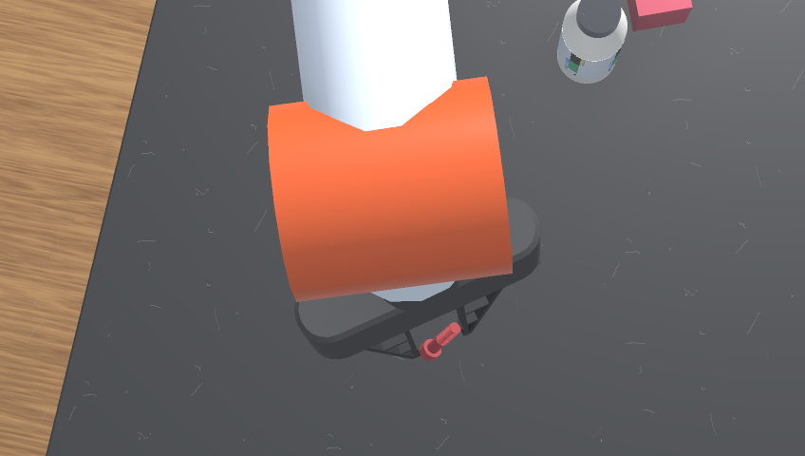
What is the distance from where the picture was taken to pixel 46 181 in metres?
2.04

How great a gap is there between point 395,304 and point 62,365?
53.38 inches

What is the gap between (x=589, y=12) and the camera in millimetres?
1013

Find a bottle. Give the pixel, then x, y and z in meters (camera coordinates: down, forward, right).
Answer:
(591,39), at (-0.131, 1.028, 0.132)

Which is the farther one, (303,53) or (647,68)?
(647,68)

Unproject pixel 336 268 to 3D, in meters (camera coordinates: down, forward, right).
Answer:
(0.016, 0.595, -0.027)

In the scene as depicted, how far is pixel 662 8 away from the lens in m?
1.09

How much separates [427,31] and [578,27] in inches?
17.81

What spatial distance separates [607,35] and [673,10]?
0.09m

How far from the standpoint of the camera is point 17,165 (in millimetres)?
2043

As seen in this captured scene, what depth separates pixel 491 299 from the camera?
84.9 centimetres

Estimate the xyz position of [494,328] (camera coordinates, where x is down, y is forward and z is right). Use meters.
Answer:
(0.074, 1.099, 0.068)

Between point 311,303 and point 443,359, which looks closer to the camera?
point 311,303

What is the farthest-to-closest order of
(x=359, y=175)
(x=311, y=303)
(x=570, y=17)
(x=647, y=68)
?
(x=647, y=68), (x=570, y=17), (x=311, y=303), (x=359, y=175)

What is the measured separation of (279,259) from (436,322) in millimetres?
127

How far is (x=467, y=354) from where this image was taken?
1097 millimetres

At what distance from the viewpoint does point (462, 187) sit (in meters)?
0.58

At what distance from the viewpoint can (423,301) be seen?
2.360 feet
